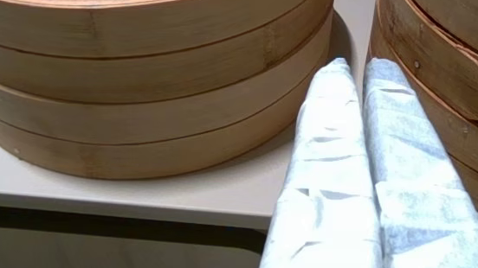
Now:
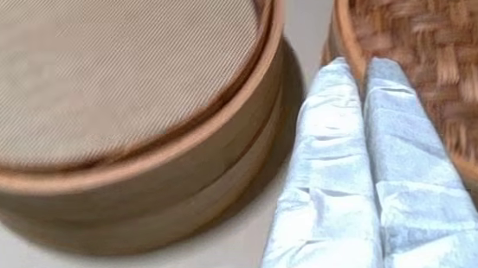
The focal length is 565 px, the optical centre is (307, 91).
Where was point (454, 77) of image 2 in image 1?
out of view
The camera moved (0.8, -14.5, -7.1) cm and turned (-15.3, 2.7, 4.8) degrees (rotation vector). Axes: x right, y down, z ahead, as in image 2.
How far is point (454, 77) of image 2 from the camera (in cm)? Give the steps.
In image 1: out of view, so can't triangulate
Depth: about 34.3 cm
